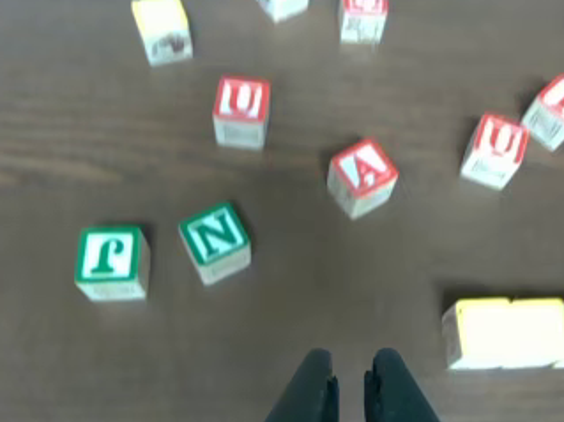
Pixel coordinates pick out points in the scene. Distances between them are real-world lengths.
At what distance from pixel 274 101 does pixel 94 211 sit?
0.130m

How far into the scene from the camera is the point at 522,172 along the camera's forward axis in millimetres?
361

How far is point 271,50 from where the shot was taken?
1.305 feet

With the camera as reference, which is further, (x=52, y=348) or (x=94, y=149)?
(x=94, y=149)

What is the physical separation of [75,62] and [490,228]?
0.289 metres

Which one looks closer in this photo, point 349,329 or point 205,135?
point 349,329

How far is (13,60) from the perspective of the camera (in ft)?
1.275

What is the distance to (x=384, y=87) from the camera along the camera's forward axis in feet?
1.269

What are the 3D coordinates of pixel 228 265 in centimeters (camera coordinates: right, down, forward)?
(-2.8, 2.9, 31.7)

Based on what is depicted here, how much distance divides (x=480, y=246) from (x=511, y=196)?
0.141 feet

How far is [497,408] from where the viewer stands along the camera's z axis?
30.1cm

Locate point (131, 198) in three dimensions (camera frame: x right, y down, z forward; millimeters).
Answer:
(-87, -8, 349)

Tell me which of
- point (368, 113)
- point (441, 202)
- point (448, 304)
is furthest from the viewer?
point (368, 113)

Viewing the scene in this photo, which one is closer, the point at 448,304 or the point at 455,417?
the point at 455,417

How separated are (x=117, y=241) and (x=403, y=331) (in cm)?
16.0

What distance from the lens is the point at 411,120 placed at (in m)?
0.376

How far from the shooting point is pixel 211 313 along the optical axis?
12.66 inches

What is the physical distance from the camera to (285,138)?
0.368 m

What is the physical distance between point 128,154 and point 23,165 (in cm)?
6.0

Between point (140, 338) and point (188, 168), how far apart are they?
10.3cm

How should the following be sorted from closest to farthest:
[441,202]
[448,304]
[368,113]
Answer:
[448,304] → [441,202] → [368,113]

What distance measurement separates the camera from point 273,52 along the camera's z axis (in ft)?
1.303

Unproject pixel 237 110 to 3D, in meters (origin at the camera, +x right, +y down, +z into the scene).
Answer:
(-0.025, -0.060, 0.341)
